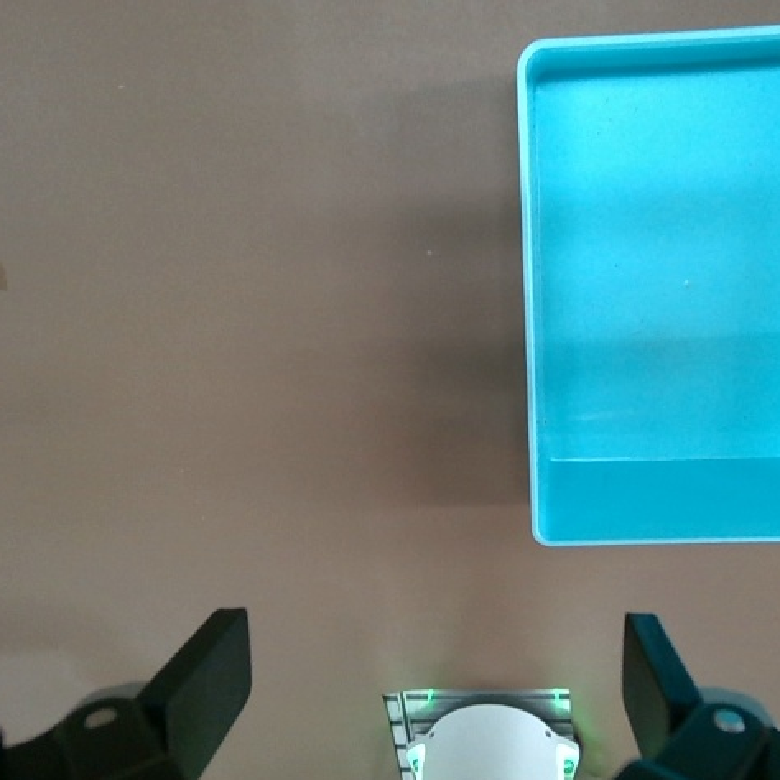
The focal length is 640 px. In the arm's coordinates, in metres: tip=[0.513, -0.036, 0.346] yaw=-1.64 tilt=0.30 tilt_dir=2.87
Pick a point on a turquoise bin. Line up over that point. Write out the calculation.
Turquoise bin: pixel (741, 193)
Going straight down, the gripper lands at: (492, 294)
Error right in the picture ≈ 0.174 m
Error up in the picture ≈ 0.073 m
Picture right, in the arm's axes = (cos(yaw), sin(yaw)) = (cos(-1.64), sin(-1.64)) = (-0.069, -0.998)
Picture up, in the arm's axes = (-sin(yaw), cos(yaw)) = (0.998, -0.069)
Move = error right · picture right + error up · picture up = 0.174 · (-0.069, -0.998) + 0.073 · (0.998, -0.069) = (0.061, -0.179) m
Target = tip + move = (0.513, -0.036) + (0.061, -0.179) = (0.574, -0.215) m
Distance to move = √(0.061² + (-0.179)²) = 0.189 m
Lined up to begin with (within 0.02 m)? 0.189 ≥ 0.02, so no
